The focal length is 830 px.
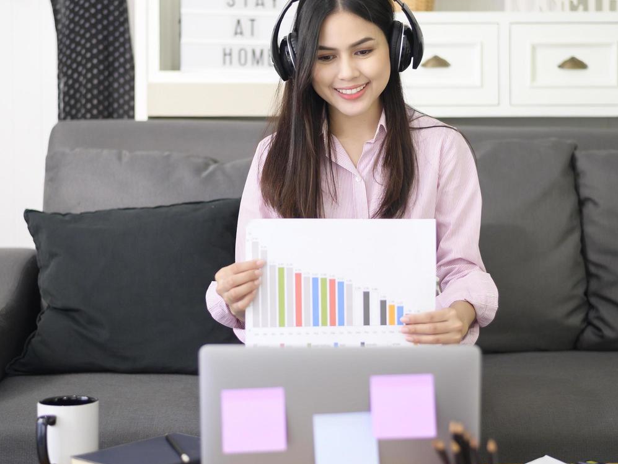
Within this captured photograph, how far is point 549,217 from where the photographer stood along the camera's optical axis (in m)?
1.86

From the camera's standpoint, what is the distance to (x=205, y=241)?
1.71 metres

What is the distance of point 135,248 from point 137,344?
193 millimetres

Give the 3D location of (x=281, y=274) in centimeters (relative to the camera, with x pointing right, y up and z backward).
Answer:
(-4, -6, -113)

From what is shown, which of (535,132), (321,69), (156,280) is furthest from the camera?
(535,132)

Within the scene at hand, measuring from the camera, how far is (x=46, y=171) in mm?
1978

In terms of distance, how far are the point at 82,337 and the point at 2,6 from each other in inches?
55.2

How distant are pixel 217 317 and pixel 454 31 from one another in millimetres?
1301

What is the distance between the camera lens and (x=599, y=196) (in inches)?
73.9

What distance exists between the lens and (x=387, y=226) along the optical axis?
1.12 meters

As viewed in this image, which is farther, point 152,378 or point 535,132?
point 535,132

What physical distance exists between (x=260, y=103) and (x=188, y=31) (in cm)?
29

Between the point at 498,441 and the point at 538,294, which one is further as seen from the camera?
the point at 538,294

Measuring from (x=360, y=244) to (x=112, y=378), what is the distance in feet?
2.46

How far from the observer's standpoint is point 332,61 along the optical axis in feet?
4.69

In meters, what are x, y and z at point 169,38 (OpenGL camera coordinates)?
(-0.42, 0.59, -2.54)

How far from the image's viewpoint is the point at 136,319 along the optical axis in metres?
1.68

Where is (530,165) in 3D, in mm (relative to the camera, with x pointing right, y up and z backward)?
(508, 153, -1902)

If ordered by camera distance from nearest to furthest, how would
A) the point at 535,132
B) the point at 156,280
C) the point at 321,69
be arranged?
the point at 321,69
the point at 156,280
the point at 535,132

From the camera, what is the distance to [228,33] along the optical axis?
2389 millimetres

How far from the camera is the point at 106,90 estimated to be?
99.5 inches

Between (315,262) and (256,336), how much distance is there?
0.43 ft

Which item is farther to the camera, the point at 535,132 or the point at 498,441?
the point at 535,132
